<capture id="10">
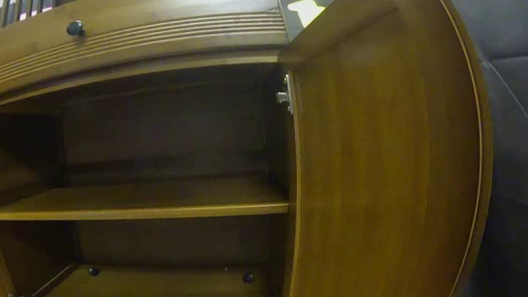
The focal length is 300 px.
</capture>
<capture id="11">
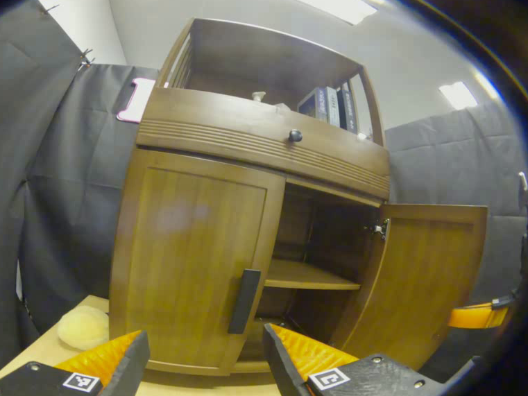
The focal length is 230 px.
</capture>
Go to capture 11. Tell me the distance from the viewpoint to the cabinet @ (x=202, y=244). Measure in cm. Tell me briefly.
Around 37.8 centimeters.
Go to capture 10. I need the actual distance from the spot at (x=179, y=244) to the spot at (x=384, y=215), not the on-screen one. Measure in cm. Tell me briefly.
Around 63.7 centimeters.
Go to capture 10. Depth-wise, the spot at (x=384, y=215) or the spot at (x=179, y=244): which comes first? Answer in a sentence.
That would be the spot at (x=384, y=215).
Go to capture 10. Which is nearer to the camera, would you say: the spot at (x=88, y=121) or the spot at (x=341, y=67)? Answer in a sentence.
The spot at (x=341, y=67) is in front.
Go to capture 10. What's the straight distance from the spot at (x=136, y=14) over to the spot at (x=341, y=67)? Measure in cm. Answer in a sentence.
They're about 29.0 centimeters apart.
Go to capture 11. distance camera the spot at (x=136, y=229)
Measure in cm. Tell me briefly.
Depth: 34.0 centimeters.
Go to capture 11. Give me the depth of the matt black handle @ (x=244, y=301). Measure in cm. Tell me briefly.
35.8 centimeters or so.
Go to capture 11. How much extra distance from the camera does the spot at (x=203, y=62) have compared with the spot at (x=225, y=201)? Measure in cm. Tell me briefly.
Something like 35.1 centimeters.
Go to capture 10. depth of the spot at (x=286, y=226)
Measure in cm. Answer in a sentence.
That's 42.4 centimeters.
